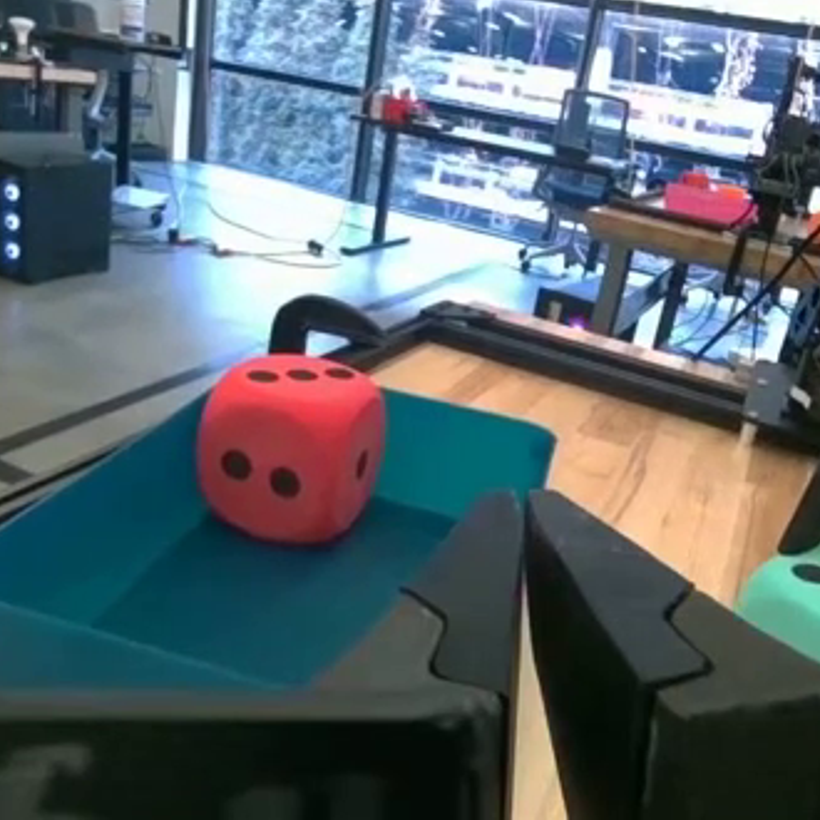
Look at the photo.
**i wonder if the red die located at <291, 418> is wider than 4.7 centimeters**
Yes

